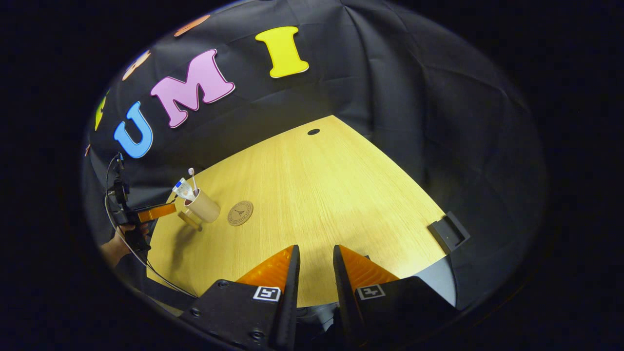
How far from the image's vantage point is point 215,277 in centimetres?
23.8

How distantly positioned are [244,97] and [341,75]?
413 mm

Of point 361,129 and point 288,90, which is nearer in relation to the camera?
point 288,90

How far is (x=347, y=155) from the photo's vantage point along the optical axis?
1.355 feet

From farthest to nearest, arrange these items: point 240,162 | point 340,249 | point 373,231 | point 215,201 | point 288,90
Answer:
point 240,162 → point 288,90 → point 215,201 → point 373,231 → point 340,249

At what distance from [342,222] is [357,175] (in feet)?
0.436

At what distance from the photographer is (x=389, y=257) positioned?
19.0 centimetres

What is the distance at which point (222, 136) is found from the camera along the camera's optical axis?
61.4 centimetres

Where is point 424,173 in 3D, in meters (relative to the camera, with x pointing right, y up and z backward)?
(0.454, 0.028, -0.524)

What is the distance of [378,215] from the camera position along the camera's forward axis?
25.5 cm

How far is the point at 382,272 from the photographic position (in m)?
0.085

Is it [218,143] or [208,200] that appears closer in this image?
[208,200]

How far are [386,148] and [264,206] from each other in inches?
21.89

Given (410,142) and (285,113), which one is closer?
(410,142)

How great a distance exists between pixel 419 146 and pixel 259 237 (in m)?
0.636

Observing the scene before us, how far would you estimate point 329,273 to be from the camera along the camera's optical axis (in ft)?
0.668

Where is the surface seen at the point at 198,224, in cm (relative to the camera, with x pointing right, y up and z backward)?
(-38.1, -16.7, -40.2)

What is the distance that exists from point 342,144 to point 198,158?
0.715 metres

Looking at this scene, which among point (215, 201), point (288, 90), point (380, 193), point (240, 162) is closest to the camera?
point (380, 193)

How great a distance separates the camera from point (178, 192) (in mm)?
292

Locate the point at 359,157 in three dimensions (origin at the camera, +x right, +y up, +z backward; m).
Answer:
(0.120, 0.065, -0.390)

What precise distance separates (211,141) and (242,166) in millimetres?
249

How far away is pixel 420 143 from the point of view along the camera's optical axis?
48.7cm
